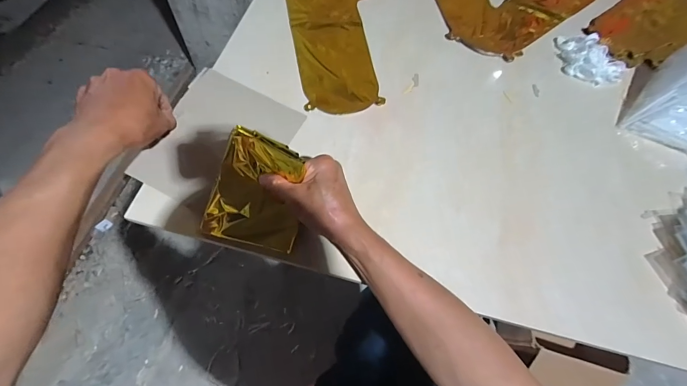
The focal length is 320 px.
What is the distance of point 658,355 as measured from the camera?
1.311 feet

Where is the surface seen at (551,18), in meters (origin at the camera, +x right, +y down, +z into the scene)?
(0.401, -0.336, 0.624)

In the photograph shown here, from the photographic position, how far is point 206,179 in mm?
420

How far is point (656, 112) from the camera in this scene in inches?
19.61

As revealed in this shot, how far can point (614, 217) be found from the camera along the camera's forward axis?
0.472 metres

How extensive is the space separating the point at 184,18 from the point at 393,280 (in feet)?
4.540

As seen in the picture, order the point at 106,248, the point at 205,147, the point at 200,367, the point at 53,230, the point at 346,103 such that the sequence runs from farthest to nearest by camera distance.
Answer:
the point at 106,248
the point at 200,367
the point at 346,103
the point at 205,147
the point at 53,230

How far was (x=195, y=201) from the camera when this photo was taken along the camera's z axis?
1.357 ft

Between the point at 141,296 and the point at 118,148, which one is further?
the point at 141,296

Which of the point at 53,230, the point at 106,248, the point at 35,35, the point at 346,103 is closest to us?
the point at 53,230

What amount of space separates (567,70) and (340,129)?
0.425m

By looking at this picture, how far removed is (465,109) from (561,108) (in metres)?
0.160

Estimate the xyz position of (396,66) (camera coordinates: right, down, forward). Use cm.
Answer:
(9.0, -21.4, 54.7)

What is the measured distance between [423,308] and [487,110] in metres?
0.351

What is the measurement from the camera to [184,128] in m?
0.450

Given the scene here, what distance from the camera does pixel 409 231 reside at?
0.422 m

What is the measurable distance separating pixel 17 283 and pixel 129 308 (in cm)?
107.8

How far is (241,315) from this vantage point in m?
1.115

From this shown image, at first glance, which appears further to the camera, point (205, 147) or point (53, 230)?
point (205, 147)

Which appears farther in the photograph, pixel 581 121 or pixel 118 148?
pixel 581 121

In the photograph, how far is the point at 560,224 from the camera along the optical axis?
0.482 m

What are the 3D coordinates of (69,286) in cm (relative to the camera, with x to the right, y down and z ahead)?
(-100.7, 34.5, 120.1)

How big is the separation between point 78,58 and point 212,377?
1.861 meters
